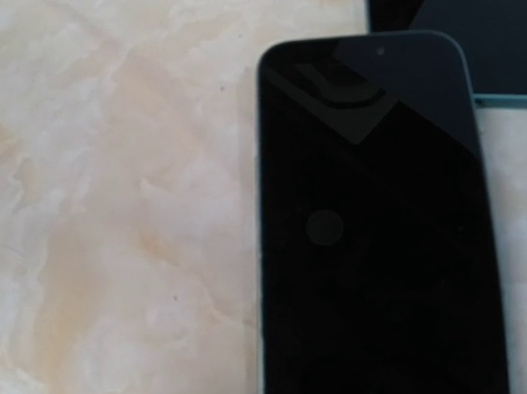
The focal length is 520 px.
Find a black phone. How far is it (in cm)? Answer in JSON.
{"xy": [386, 357], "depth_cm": 13.7}
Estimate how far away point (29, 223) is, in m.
0.190
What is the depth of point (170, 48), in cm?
20.9
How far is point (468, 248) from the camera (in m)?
0.141
